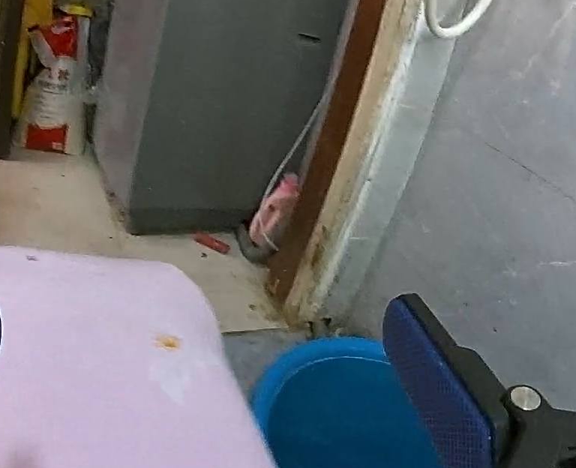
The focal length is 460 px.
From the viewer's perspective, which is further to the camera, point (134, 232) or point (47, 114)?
point (47, 114)

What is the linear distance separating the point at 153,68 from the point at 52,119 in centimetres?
63.8

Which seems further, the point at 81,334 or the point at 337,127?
the point at 337,127

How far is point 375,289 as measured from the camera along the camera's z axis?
3.440 feet

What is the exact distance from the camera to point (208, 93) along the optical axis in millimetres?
1064

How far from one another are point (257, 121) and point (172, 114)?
9.17 inches

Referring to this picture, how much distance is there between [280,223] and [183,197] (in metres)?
0.269

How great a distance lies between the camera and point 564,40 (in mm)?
617

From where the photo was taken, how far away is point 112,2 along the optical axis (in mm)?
1290

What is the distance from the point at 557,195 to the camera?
26.02 inches

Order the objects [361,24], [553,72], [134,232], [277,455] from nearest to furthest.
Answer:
[277,455]
[553,72]
[361,24]
[134,232]

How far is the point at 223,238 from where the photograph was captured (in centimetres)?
132.9

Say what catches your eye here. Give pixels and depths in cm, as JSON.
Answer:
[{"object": "blue basin", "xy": [343, 419], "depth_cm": 48.5}, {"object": "white-and-red sack", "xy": [54, 104], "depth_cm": 135.4}, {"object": "grey washing machine", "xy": [223, 67], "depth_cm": 104.3}]

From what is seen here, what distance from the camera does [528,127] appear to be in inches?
27.75

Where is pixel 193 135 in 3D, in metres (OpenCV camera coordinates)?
(-0.232, -0.244, 1.107)

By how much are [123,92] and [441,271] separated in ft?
3.014

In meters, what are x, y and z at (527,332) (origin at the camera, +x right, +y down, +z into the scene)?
(0.416, 0.177, 0.702)

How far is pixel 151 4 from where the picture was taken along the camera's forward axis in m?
0.955
